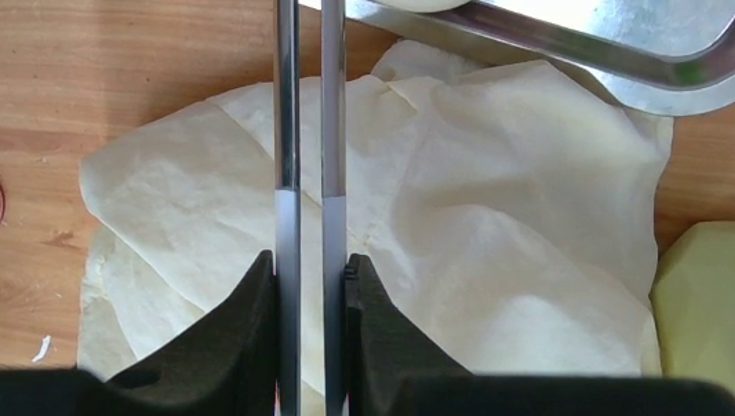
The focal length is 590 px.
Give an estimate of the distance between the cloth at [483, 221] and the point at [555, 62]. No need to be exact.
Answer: 7 cm
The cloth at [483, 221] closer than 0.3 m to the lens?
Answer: yes
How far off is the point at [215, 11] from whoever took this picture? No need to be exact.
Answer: 26 cm
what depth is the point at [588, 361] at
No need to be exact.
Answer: 19 cm
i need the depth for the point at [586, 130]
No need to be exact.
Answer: 23 cm
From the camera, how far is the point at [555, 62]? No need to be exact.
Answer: 22 cm
